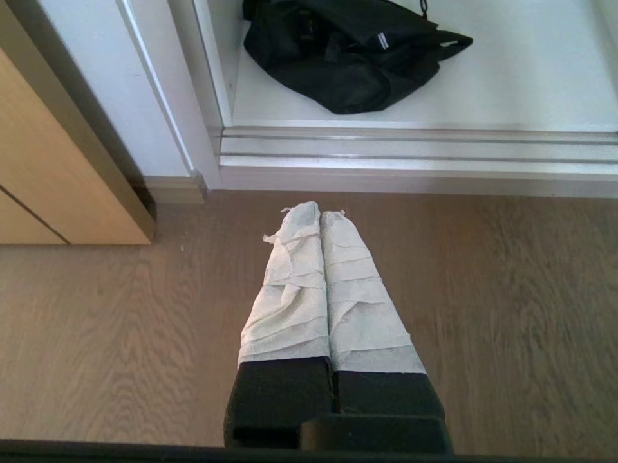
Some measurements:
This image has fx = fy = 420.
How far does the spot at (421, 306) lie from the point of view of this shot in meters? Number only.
0.708

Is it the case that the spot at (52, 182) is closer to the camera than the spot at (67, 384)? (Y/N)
Y

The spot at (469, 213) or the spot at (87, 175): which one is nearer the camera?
spot at (87, 175)

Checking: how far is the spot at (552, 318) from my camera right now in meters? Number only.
0.707

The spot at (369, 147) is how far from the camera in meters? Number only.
0.762

